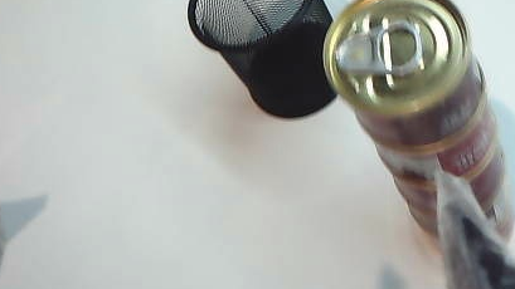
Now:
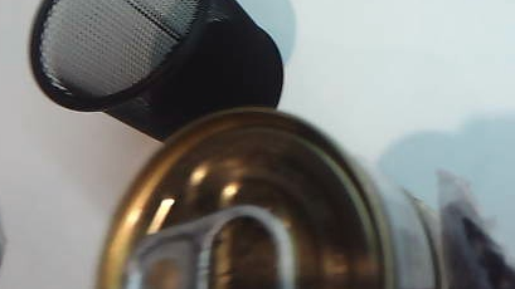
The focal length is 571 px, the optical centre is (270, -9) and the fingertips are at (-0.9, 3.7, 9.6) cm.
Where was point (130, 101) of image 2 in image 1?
[243, 54]
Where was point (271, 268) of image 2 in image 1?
[413, 44]
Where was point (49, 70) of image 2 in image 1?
[199, 24]
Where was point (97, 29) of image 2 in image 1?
[223, 12]
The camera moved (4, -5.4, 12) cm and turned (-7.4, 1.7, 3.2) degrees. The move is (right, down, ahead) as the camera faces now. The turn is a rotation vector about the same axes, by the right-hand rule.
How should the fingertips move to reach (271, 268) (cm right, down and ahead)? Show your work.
Same point in image 1: (413, 44)
Lens distortion: small
Without the rotation = (413, 44) rotated by (7.4, -1.7, -3.2) degrees = (395, -37)
Disparity in y = -37 - 268 = -305 px
Pixels from centre = -37 - (-9) = -28 px
Depth = (focal length × move down - pixels from centre × move ahead) / disparity = (571 × (-5.4) - (-28) × 12) / (-305) = (-3083.4 - (-336)) / (-305) = -2747.4 / (-305) = 9.0 cm
Right of the camera = (x - centre x) × depth / focal length = (271 - 270) × 9.0 / 571 = 0.0 cm
Down from the camera = (y - centre y) × depth / focal length = (268 - (-9)) × 9.0 / 571 = 4.4 cm
Offset = (right, down, depth) - fingertips = (0.0, 4.4, 9.0) - (-0.9, 3.7, 9.6) = (0.9, 0.7, -0.6) cm
Between the fingers? yes
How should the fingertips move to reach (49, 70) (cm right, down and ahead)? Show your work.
Same point in image 1: (199, 24)
Lens distortion: small
Without the rotation = (199, 24) rotated by (7.4, -1.7, -3.2) degrees = (182, -45)
Disparity in x = 182 - 49 = 133 px
Pixels from centre = 182 - 270 = -88 px
Depth = (focal length × move right - pixels from centre × move ahead) / disparity = (571 × 4 - (-88) × 12) / 133 = (2284 - (-1056)) / 133 = 3340 / 133 = 25.1 cm
Right of the camera = (x - centre x) × depth / focal length = (49 - 270) × 25.1 / 571 = -9.7 cm
Down from the camera = (y - centre y) × depth / focal length = (70 - (-9)) × 25.1 / 571 = 3.5 cm
Offset = (right, down, depth) - fingertips = (-9.7, 3.5, 25.1) - (-0.9, 3.7, 9.6) = (-8.8, -0.2, 15.5) cm
Between the fingers? no
